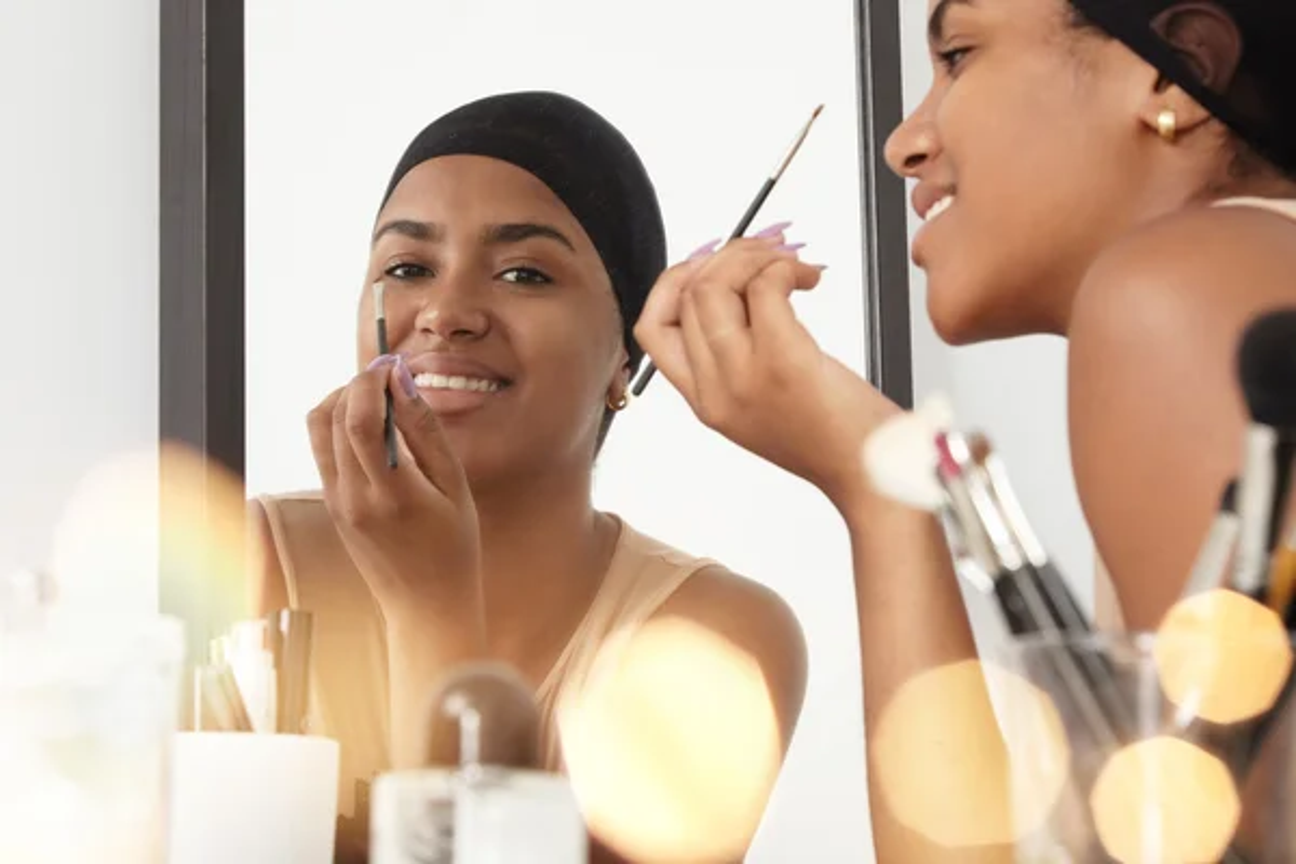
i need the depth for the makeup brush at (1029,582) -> I'd say 106 centimetres.
